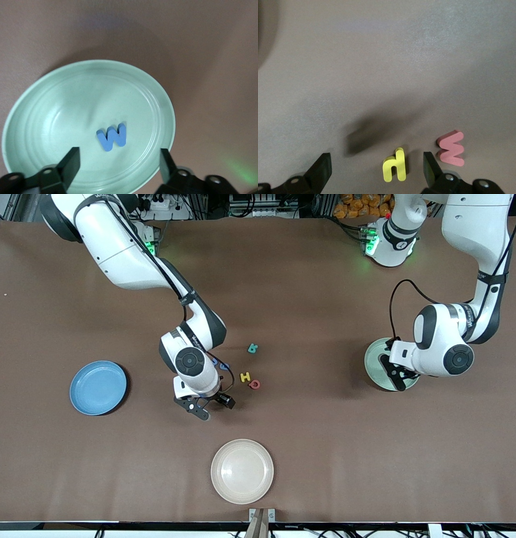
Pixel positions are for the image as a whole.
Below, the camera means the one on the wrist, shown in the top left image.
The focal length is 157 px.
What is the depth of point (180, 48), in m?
0.21
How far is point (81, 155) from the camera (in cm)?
20.8
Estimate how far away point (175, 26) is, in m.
0.20
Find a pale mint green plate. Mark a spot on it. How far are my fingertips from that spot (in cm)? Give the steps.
Where the fingertips would meet: at (120, 157), depth ≈ 16.4 cm
Pale mint green plate: at (60, 105), depth ≈ 17.8 cm
Ahead = object depth - fingertip depth = 17.8 - 16.4 = 1.4 cm
Right of the fingertips ≈ -6.9 cm
Down from the fingertips ≈ -5.5 cm
Total distance = √(ahead² + right² + down²) = √(1.4² + (-6.9)² + (-5.5)²) = 8.9 cm
